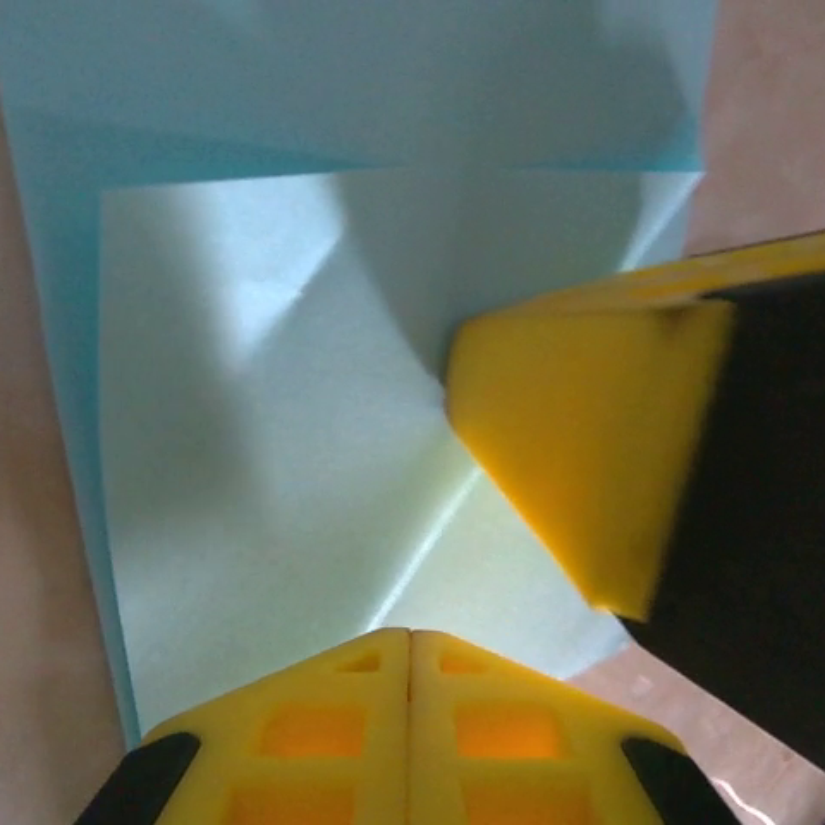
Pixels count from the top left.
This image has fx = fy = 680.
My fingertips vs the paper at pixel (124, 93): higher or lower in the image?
Lower.
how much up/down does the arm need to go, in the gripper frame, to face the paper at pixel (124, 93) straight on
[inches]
up by 2.8
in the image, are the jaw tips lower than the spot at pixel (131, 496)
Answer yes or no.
Yes.
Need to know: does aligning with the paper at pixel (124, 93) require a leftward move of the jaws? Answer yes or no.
Yes.
